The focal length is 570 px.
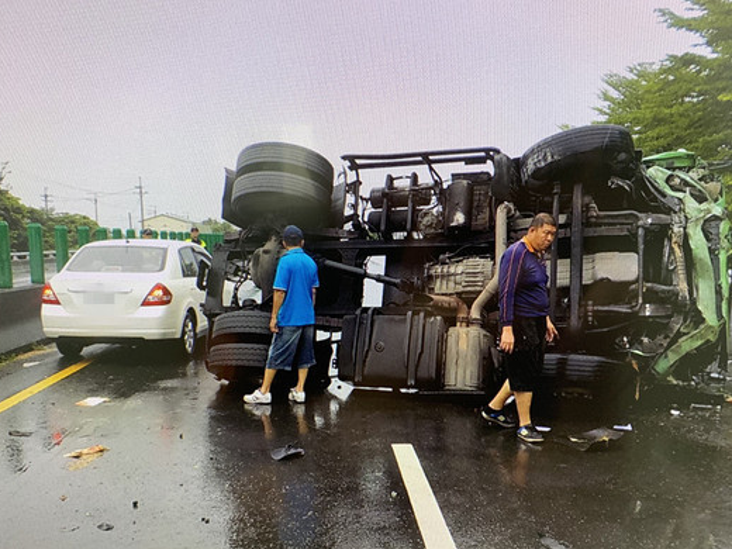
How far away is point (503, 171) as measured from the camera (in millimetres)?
6278

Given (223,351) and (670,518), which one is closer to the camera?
(670,518)

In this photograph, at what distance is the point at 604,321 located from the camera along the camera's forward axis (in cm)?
570

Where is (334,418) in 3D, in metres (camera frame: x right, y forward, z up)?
(-0.30, 5.41, -1.37)

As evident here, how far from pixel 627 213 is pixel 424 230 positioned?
2285mm

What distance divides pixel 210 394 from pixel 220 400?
0.28 meters

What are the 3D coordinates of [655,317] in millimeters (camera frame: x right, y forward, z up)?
(2813, 5507, -417)

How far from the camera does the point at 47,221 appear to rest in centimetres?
7251

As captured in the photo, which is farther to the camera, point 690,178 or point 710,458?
point 690,178

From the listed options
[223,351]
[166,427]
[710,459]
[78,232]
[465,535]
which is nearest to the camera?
[465,535]

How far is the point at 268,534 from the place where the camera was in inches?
126

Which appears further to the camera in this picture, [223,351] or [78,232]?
[78,232]

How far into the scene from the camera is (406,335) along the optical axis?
5913 millimetres

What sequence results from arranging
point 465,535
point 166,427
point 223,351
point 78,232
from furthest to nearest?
1. point 78,232
2. point 223,351
3. point 166,427
4. point 465,535

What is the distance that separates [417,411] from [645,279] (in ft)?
9.21

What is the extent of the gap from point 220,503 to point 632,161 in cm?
483

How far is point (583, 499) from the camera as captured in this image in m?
3.63

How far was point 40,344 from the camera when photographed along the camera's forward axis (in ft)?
29.9

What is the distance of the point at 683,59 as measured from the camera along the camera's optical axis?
17.5 metres

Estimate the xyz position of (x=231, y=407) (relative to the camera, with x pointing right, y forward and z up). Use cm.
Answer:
(-135, 579, -134)

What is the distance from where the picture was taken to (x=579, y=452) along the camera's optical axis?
4.46 meters

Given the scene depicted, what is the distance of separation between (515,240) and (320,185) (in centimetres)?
240

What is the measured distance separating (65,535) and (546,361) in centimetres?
409
